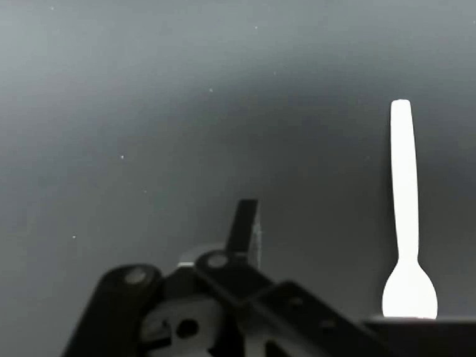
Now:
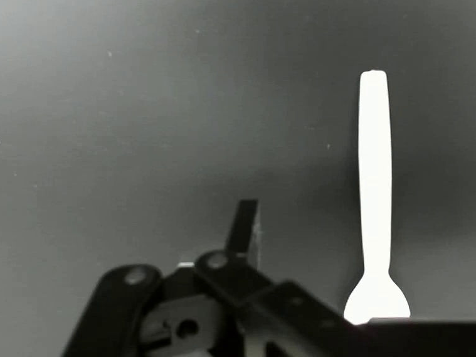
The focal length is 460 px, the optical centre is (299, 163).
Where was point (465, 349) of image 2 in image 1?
on the gripper
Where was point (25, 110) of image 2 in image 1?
[143, 134]
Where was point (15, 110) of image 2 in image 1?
[136, 133]
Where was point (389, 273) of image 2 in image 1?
[420, 263]
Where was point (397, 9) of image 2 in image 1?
[416, 56]
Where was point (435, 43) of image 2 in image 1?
[444, 79]
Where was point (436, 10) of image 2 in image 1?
[443, 56]
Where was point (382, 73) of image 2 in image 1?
[407, 102]
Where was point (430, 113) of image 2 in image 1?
[444, 131]
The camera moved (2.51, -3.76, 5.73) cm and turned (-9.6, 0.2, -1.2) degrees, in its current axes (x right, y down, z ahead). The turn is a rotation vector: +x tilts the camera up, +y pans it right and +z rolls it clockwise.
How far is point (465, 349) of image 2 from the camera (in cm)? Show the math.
Match in image 1: it moves with the camera, so can't triangulate
Estimated depth ≈ 8.8 cm
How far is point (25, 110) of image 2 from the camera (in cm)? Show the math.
Match in image 1: (143, 134)
Lens distortion: small
Without the rotation = (143, 134) rotated by (9.6, -0.2, 1.2) degrees = (139, 52)
Disparity in x = 139 - 25 = 114 px
Pixels from centre = 139 - 299 = -160 px
Depth = (focal length · move right - pixels from centre · move ahead) / disparity = (460 · 2.51 - (-160) · 5.73) / 114 = (1154.6 - (-916.8)) / 114 = 2071.4 / 114 = 18.2 cm
